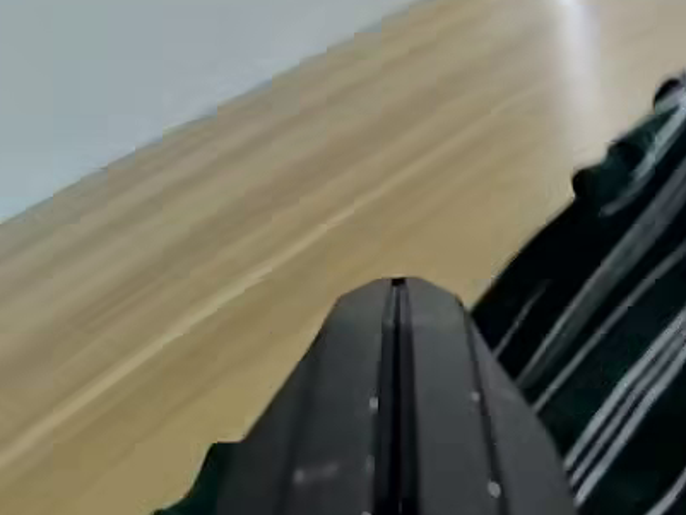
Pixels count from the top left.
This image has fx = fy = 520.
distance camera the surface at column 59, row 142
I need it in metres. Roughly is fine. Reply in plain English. The distance from the camera to the surface at column 59, row 142 is 0.59 m.
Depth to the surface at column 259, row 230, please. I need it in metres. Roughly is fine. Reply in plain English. By my estimate, the surface at column 259, row 230 is 0.34 m from the camera.
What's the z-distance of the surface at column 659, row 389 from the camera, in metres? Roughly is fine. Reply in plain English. From the lens, the surface at column 659, row 389 is about 0.13 m away.
